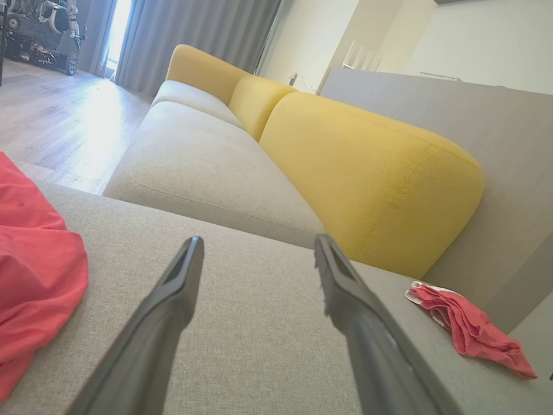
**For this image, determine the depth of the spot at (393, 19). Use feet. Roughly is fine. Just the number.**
6

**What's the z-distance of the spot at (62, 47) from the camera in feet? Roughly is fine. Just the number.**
8

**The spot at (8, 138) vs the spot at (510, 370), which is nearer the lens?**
spot at (510, 370)

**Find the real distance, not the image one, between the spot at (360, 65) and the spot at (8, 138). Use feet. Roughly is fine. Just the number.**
6

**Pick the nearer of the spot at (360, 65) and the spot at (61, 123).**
spot at (61, 123)

